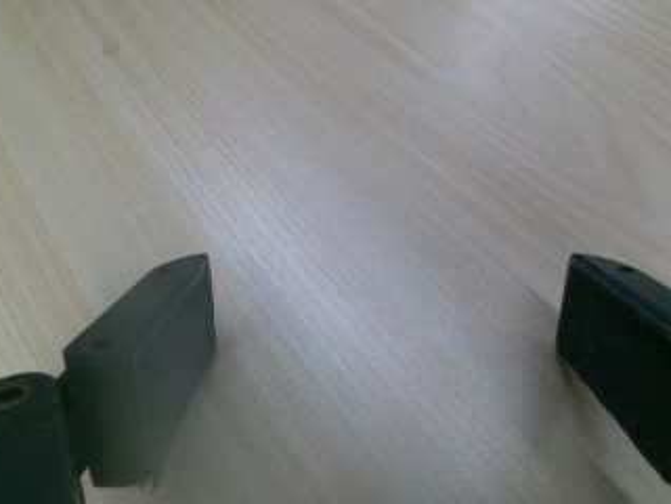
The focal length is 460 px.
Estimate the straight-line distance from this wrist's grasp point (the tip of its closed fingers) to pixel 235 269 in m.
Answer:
0.04

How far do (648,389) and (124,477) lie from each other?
0.08 metres

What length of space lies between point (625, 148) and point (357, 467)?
11.5 centimetres

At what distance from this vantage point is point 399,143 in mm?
132

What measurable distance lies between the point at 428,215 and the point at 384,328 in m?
0.03

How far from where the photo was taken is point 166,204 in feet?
0.41

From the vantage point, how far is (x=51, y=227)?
12.2 cm

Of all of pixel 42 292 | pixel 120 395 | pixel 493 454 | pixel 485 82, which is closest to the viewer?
pixel 120 395

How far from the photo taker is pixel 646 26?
15.6cm

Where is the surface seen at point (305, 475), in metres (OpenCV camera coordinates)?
(-0.006, 0.045, 0.091)

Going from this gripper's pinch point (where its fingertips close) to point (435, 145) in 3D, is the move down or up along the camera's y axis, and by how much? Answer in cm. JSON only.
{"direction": "up", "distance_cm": 3.7}

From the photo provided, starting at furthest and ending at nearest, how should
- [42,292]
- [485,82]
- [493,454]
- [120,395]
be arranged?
1. [485,82]
2. [42,292]
3. [493,454]
4. [120,395]

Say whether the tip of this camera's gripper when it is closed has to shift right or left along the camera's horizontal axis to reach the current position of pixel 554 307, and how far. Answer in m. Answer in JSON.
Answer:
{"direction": "right", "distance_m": 0.041}

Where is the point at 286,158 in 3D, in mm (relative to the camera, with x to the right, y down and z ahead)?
(-14, -27, 131)

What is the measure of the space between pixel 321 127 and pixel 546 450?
0.10 metres

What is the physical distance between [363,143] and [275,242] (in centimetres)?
4.0

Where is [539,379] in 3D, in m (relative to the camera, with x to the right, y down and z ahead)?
(0.045, 0.028, 0.098)

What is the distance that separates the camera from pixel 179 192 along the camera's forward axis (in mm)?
126

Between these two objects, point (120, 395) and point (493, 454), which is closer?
point (120, 395)

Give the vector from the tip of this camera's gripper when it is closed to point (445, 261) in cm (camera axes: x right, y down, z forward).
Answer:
(1.6, -0.4, 0.1)

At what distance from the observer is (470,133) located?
0.438 ft

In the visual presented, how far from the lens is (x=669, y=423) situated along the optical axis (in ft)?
0.21

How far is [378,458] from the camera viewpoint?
0.09 metres

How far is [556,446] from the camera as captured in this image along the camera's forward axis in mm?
92

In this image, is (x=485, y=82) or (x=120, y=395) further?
(x=485, y=82)

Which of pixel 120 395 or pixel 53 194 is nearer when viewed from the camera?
pixel 120 395

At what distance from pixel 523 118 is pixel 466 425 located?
0.301ft
